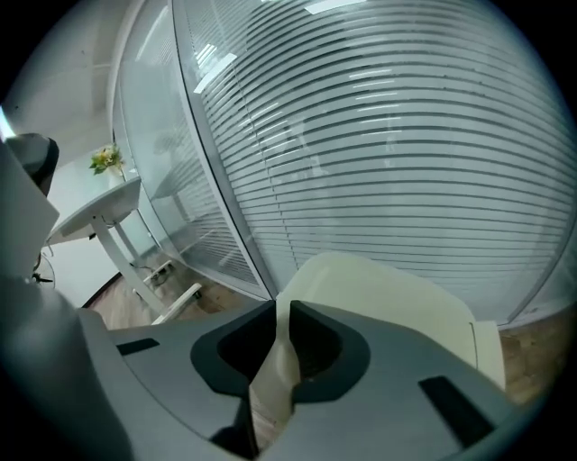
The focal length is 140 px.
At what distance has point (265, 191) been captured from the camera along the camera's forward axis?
0.328m

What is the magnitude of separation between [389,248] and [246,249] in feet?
1.346

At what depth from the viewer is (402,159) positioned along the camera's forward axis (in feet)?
0.548

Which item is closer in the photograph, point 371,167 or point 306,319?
point 306,319

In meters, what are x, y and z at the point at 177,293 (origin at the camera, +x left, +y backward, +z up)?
(0.866, -0.825, -0.494)

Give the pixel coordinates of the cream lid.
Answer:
(388, 289)

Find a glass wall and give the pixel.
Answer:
[405,135]

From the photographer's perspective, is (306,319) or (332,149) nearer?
(306,319)

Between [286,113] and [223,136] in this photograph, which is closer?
[286,113]

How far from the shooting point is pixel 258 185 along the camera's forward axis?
12.89 inches

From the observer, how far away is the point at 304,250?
0.379 meters

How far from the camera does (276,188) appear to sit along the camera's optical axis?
31.1 centimetres

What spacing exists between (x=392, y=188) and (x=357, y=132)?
4.41 inches

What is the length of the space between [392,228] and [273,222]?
28.6 centimetres

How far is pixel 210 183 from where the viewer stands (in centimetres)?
34.7

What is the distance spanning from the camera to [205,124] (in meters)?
0.279

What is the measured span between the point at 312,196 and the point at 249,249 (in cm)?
29.0

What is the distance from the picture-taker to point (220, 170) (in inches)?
13.60

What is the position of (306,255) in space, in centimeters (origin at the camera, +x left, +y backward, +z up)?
(-5.2, -38.3, -7.4)
